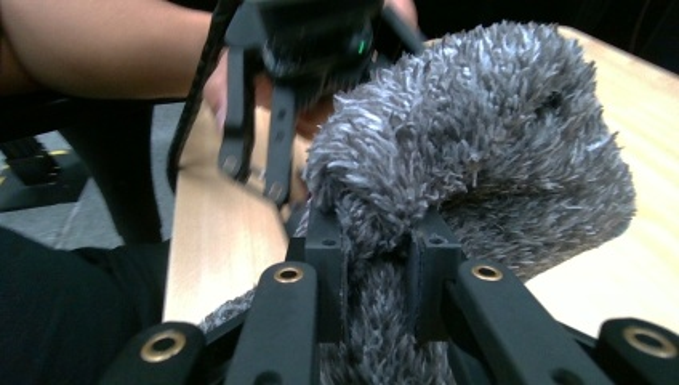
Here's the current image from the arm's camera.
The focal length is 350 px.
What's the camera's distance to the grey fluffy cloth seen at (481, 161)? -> 8.5cm
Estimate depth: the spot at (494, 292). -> 6.3cm
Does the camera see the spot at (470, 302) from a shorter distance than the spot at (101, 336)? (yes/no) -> yes
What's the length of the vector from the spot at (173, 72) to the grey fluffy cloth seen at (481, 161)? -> 26.5cm
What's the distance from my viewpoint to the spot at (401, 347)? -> 8.1cm
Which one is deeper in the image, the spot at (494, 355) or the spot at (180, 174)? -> the spot at (180, 174)
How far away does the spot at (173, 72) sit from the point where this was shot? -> 27.3cm
